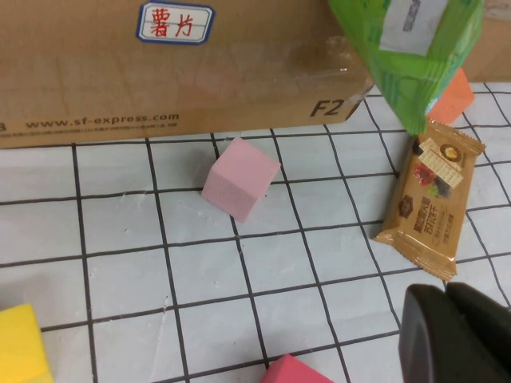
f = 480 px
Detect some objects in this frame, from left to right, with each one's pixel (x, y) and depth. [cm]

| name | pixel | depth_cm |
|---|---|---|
| cardboard box | [85, 70] | 26.5 |
| pink cube | [243, 174] | 31.1 |
| green plastic bag | [412, 50] | 20.3 |
| brown snack packet | [424, 220] | 35.7 |
| orange cube | [458, 96] | 41.3 |
| cardboard box | [489, 60] | 45.3 |

